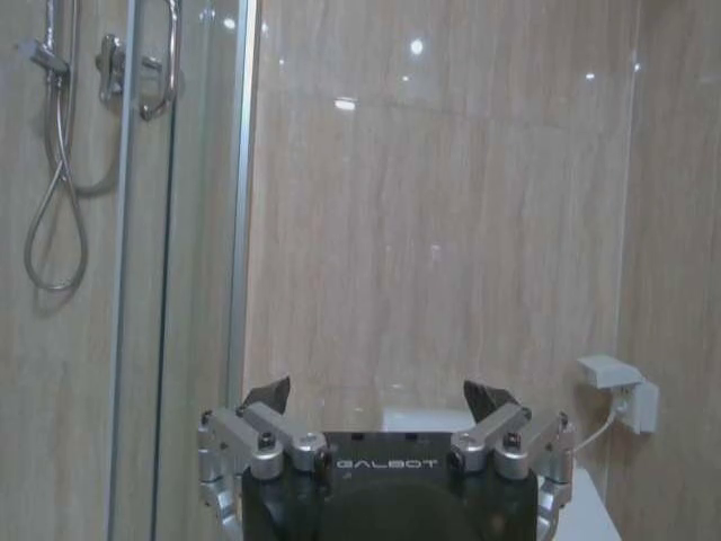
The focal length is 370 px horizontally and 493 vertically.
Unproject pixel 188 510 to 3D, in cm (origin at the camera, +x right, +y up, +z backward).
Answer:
(-35.4, -36.0, -74.6)

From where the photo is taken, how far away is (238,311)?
0.88 m

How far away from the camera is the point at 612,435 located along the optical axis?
0.99 metres

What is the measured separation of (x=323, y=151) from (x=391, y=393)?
500mm

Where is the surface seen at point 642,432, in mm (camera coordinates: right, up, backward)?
(698, -289, -888)

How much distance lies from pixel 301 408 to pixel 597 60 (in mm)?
1049

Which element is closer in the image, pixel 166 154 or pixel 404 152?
pixel 166 154

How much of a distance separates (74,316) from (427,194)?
896 mm

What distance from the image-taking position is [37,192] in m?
0.87

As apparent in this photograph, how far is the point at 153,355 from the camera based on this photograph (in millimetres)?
542

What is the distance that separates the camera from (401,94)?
37.50 inches

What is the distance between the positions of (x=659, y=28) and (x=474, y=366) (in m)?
0.79

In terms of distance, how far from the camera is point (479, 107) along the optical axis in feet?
3.15

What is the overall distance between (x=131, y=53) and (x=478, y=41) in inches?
32.05

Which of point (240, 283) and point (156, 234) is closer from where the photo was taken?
point (156, 234)

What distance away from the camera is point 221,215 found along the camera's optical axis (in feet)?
2.71

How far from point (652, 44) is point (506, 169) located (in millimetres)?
435

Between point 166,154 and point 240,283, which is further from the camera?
point 240,283

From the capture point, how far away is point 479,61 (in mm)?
960

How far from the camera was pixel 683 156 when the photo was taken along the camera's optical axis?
0.82 meters

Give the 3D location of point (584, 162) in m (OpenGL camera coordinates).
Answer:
(0.600, 0.229, -0.968)
